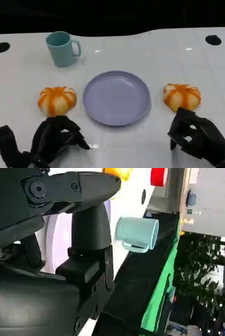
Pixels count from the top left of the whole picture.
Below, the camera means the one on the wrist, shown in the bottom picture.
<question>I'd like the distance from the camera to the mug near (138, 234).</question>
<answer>about 52.0 cm</answer>
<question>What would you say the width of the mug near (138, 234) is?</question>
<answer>about 10.9 cm</answer>
